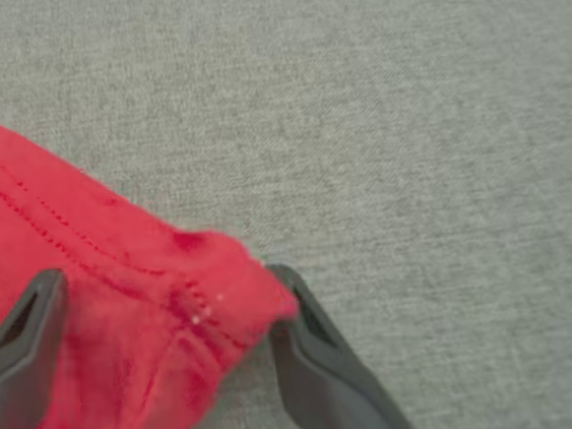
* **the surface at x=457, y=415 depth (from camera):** 99 millimeters.
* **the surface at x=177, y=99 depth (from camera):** 138 millimeters.
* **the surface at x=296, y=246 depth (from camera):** 115 millimeters.
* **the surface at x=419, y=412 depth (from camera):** 98 millimeters.
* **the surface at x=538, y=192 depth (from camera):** 132 millimeters.
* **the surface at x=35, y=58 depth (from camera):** 145 millimeters.
